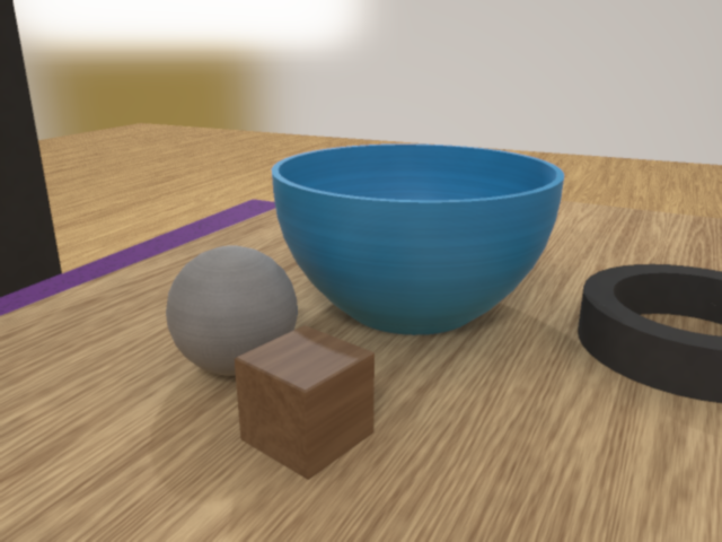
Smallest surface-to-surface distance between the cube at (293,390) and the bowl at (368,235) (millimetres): 41
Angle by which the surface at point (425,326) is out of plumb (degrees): 46
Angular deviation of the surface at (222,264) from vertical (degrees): 66
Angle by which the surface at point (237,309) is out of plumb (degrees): 25
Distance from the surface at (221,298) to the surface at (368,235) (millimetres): 66
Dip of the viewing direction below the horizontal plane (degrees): 21
